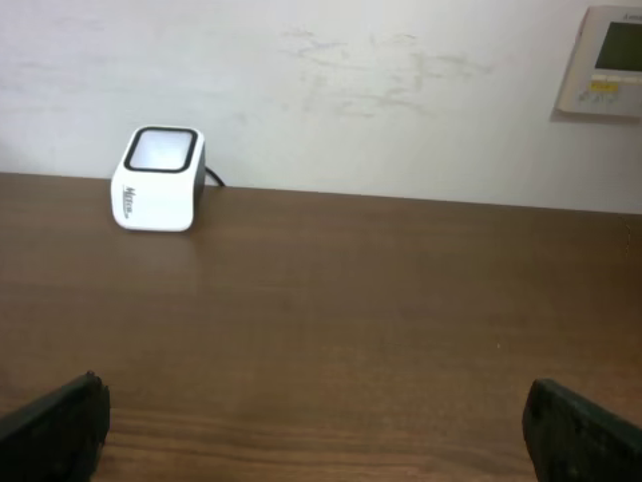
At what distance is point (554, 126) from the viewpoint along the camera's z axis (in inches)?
23.65

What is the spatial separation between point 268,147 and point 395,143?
177 millimetres

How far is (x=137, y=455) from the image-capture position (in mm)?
256

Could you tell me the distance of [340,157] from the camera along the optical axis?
2.015 feet

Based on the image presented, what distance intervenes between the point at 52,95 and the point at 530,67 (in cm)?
62.6

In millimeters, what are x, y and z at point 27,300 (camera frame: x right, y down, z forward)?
(-255, 52, 371)

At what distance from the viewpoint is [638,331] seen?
406 mm

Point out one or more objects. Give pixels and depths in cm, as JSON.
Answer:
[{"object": "wall control panel", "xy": [639, 60], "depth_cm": 56.2}, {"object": "scanner", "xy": [162, 180], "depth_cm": 47.0}]

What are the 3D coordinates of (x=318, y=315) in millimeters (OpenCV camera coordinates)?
(-2, 66, 387)

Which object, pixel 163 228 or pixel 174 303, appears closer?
pixel 174 303

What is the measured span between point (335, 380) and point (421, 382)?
66mm

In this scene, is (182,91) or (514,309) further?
(182,91)

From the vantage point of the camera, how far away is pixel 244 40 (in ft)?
1.761

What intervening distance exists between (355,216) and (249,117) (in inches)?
7.69

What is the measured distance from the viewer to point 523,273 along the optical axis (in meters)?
0.479

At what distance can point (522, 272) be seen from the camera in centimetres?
48.1

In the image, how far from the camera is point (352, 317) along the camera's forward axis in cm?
38.7

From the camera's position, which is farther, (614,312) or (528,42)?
(528,42)
